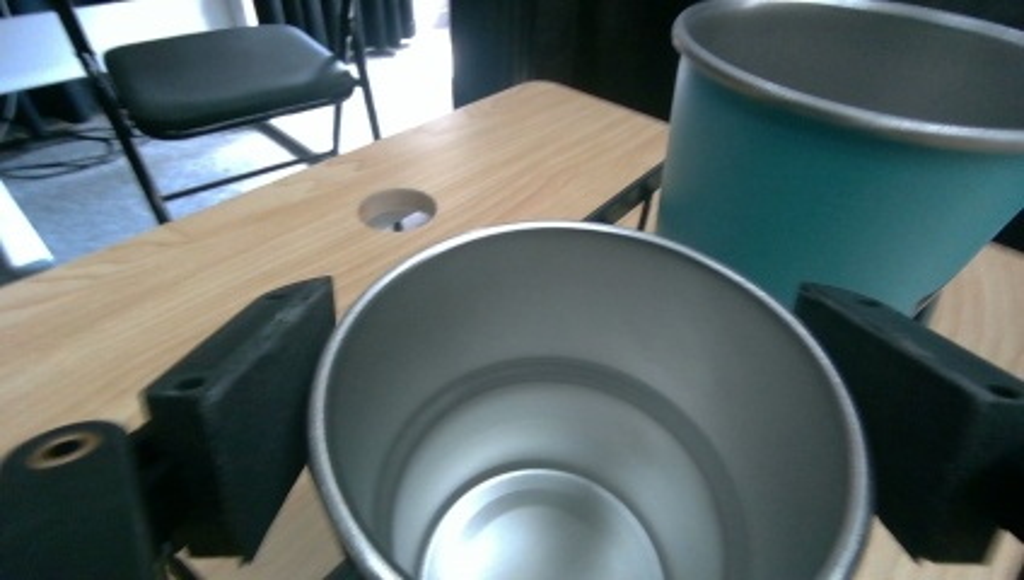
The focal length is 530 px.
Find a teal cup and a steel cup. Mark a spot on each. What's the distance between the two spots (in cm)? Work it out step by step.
Teal cup: pixel (832, 170), depth ≈ 9.3 cm
Steel cup: pixel (578, 409), depth ≈ 10.6 cm
Offset in the image plane ≈ 6.3 cm
Depth offset = 10.6 − 9.3 = 1.3 cm
Total distance = √(offset in the image plane² + depth offset²) = √(6.3² + 1.3²) = 6.4 cm
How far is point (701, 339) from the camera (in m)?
0.09
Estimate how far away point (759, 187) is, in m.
0.10
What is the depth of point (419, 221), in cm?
33.0
